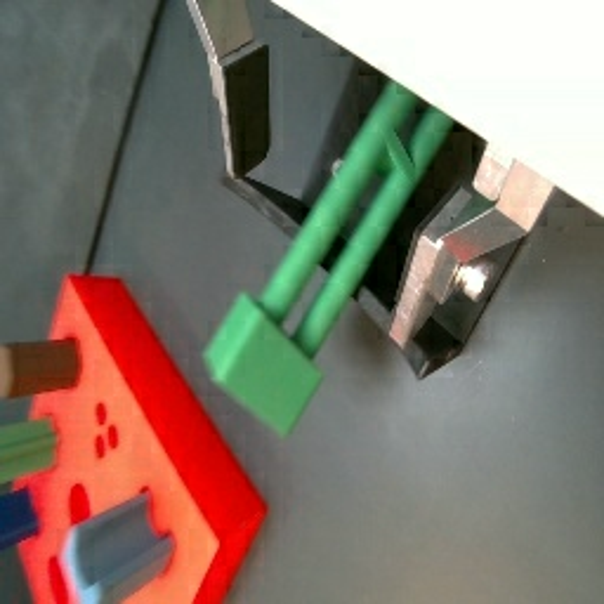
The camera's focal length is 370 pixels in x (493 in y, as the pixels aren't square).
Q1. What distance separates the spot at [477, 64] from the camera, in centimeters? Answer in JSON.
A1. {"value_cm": 6.4}

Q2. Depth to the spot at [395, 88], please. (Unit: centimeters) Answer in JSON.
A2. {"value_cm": 14.7}

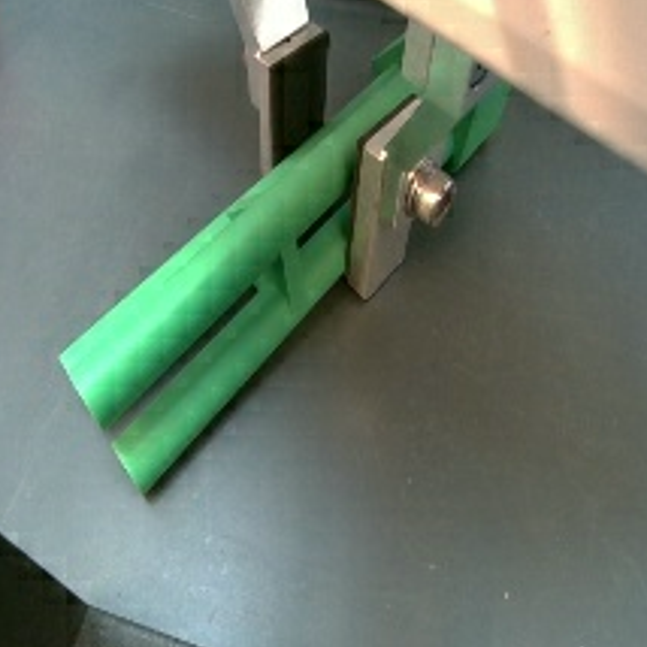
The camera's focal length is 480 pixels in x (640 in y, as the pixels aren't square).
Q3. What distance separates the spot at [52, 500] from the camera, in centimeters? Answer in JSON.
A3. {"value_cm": 11.0}

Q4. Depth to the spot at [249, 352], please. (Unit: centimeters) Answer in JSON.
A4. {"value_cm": 12.3}

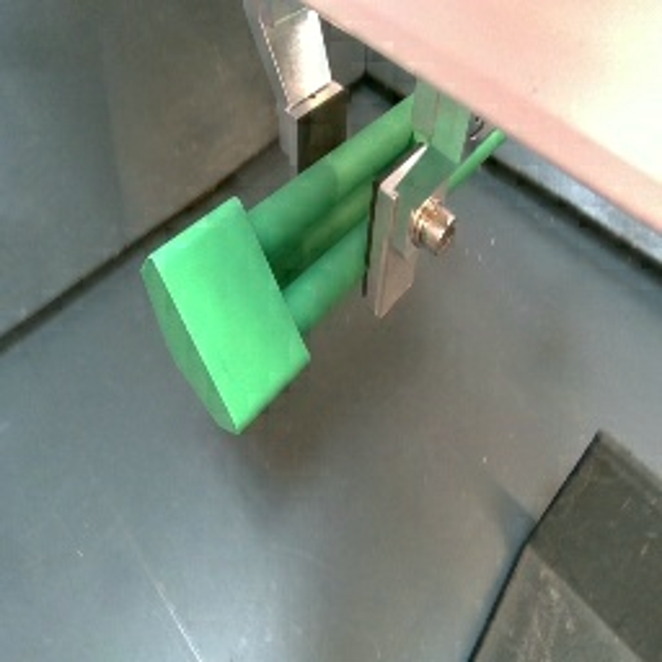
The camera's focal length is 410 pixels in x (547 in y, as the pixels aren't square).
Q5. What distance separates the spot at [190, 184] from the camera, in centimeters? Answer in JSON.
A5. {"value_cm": 22.6}

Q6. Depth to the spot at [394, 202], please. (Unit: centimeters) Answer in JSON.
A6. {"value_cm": 11.5}

